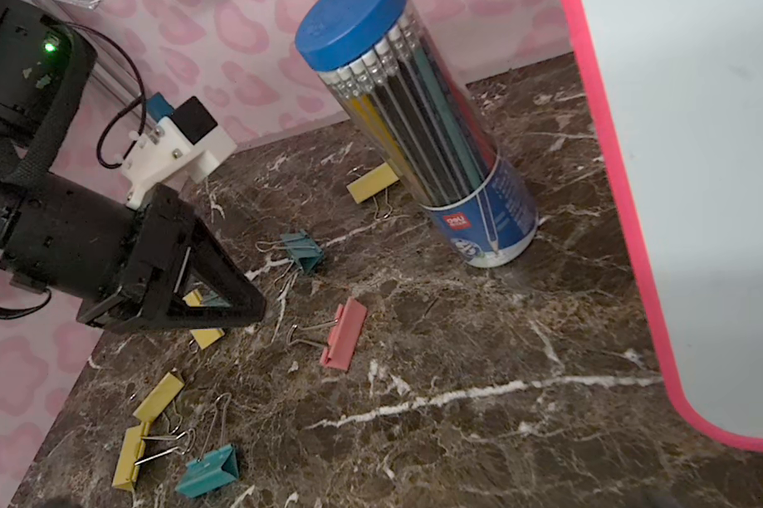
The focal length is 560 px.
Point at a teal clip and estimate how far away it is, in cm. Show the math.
Location: (214, 471)
Edge pixels: (176, 486), (237, 460)
Size in pixels = sqrt((237 - 176)**2 + (486 - 460)**2) = 66 px
Actual size ~ 5.3 cm
Distance = focal length * actual size / size in pixels = 560 * 5.3 / 66 = 45.0 cm
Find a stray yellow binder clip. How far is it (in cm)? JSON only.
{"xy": [131, 451], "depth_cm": 51.1}
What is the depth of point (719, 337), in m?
0.203
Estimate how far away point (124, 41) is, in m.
0.747
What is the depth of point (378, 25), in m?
0.287
